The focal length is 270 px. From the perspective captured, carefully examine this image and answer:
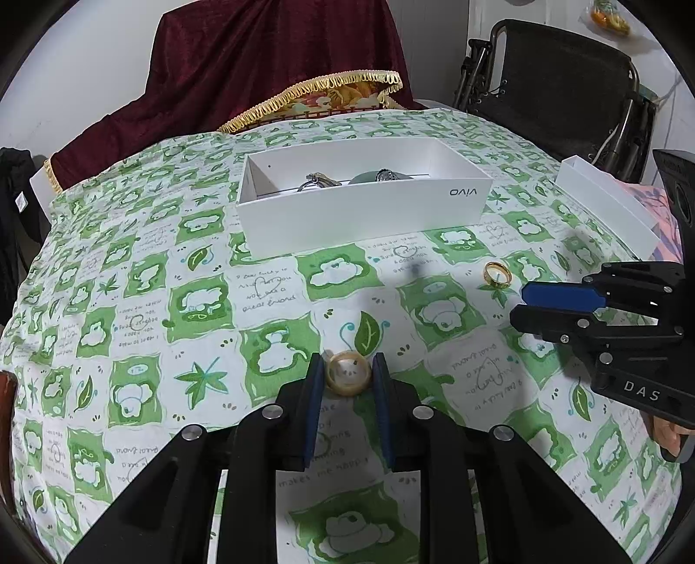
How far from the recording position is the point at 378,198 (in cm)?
16.1

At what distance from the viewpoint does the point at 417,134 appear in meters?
0.343

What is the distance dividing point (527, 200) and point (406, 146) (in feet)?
0.488

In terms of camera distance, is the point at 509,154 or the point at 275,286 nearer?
the point at 275,286

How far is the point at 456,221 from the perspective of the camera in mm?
191

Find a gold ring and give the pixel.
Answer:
[498,276]

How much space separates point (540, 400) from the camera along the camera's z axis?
0.108 metres

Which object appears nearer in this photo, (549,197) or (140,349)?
(140,349)

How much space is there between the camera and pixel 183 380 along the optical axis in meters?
0.117

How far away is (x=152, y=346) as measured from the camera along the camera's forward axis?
12.7cm

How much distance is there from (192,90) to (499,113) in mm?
767

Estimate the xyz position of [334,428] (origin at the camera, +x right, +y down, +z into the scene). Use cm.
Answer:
(-0.6, 5.9, 10.7)

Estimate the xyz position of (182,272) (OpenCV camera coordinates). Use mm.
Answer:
(-118, -16, 163)

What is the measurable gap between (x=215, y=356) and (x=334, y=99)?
0.501 meters

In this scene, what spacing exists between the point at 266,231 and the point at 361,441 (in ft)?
0.434

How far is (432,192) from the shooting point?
0.165 metres

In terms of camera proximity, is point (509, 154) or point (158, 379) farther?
point (509, 154)

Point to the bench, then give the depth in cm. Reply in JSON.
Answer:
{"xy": [130, 304], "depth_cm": 14.5}

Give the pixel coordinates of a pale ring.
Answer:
[349,378]

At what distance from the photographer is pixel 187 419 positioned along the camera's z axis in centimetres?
10.4
